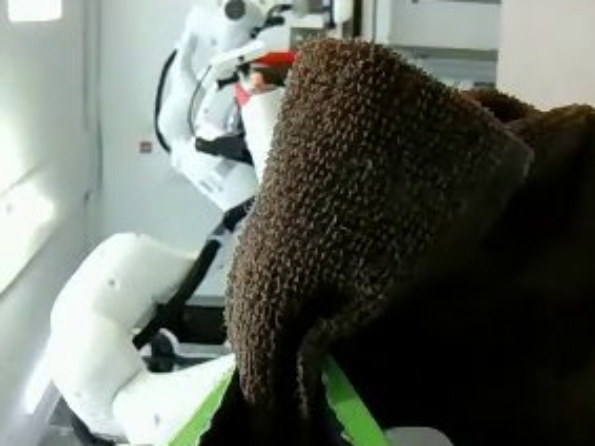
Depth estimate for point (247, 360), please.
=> 5.2 in.
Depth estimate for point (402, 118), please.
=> 5.0 in.
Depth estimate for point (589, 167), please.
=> 5.7 in.
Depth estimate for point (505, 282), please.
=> 5.8 in.
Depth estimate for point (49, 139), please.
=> 185.8 in.
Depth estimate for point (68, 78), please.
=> 200.8 in.
